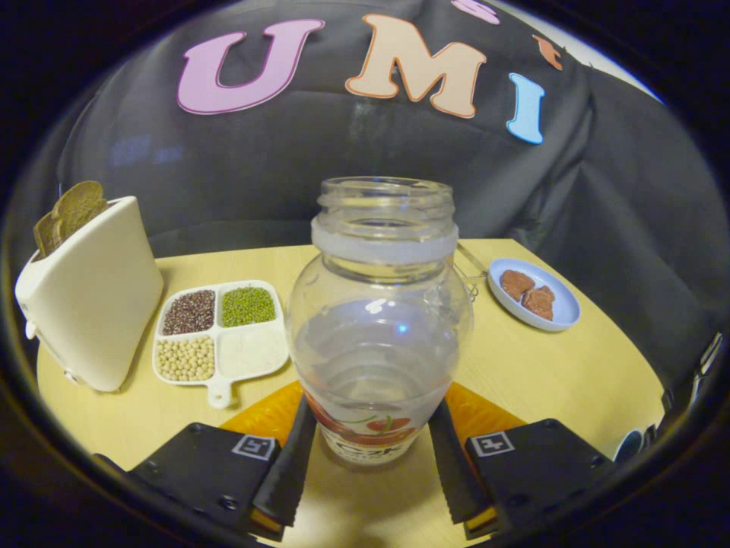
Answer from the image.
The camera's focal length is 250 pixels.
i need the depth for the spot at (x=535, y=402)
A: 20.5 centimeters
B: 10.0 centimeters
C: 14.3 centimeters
A: 20.5 centimeters

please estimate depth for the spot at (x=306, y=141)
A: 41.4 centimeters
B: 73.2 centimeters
A: 41.4 centimeters

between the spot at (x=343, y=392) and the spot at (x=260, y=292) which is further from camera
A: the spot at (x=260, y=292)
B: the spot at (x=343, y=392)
A: the spot at (x=260, y=292)

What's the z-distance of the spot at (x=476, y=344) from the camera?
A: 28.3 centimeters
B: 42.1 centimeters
A: 28.3 centimeters

